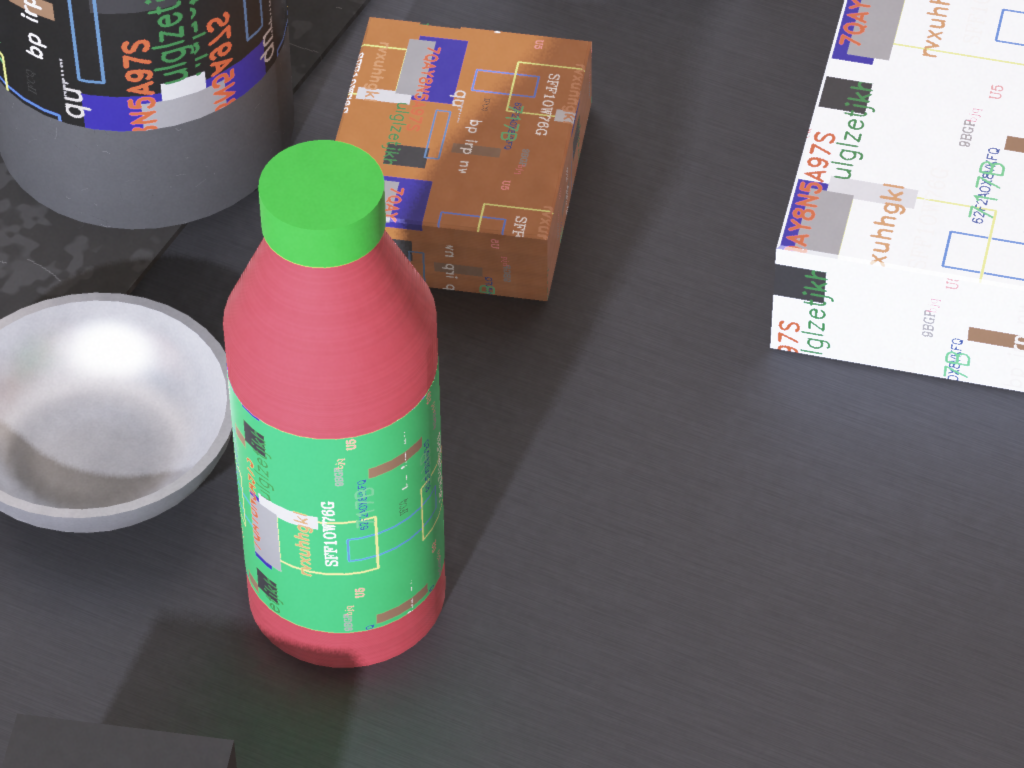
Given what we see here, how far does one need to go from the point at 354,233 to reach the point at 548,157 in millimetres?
199

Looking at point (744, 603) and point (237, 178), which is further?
point (237, 178)

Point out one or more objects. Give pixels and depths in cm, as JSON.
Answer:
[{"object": "bowl", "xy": [107, 411], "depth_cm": 110.2}]

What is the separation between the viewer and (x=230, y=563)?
1075 millimetres

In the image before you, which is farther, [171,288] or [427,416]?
[171,288]

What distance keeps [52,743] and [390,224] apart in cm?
21.7

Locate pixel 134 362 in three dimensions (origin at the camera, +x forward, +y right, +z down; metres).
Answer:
(1.108, -0.105, -0.006)

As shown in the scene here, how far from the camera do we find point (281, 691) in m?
1.05

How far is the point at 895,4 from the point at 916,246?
9.6cm

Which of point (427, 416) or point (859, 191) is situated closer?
point (427, 416)

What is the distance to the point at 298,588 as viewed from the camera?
1029 mm

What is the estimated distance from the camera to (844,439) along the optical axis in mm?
1102

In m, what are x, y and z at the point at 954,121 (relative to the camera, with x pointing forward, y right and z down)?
(1.124, 0.124, -0.074)

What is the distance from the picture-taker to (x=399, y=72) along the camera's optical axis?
1161 millimetres

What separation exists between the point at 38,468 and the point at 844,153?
0.24 metres

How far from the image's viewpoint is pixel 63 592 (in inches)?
42.07

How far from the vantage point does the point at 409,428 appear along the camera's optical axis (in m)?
0.99

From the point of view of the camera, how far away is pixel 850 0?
45.55 inches
